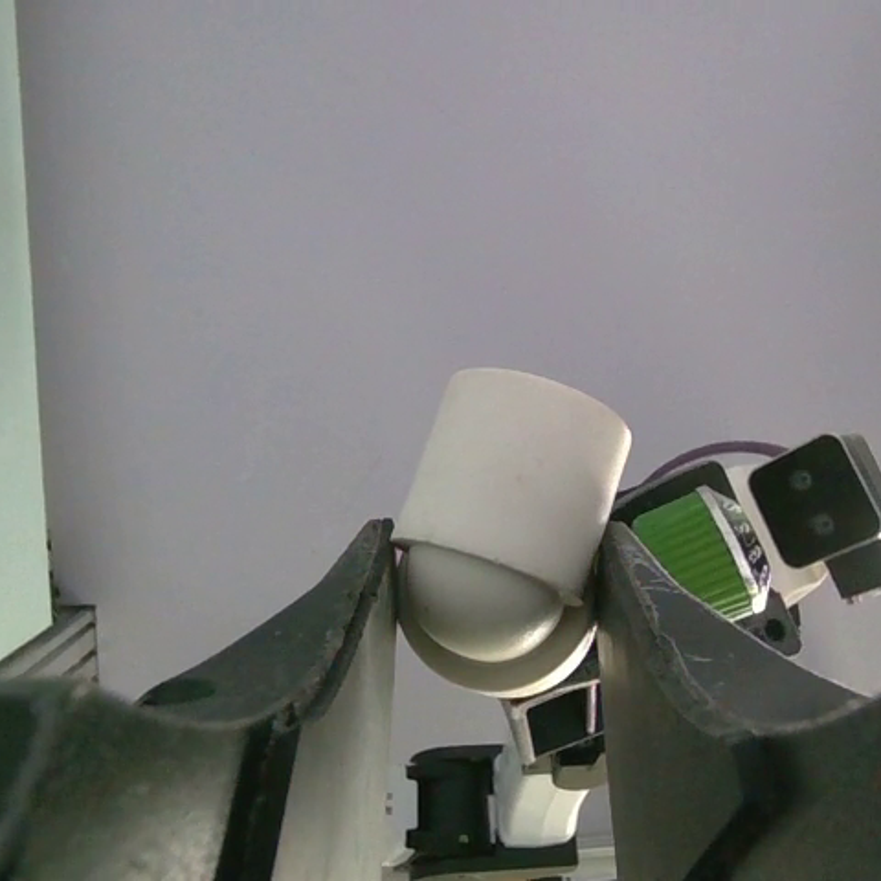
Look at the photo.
Prompt: Verify: width of the short white elbow fitting at (511, 496) > 0.7 inches?
(a) No
(b) Yes
Response: b

Prompt: What length does the short white elbow fitting at (511, 496) have?
(a) 2.1 inches
(b) 1.5 inches
Response: a

